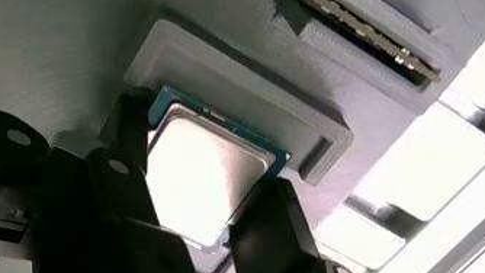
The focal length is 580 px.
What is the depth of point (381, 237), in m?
0.183
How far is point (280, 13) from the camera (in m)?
0.140
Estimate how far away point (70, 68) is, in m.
0.149
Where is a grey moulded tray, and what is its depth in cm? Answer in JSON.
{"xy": [179, 55], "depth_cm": 13.6}
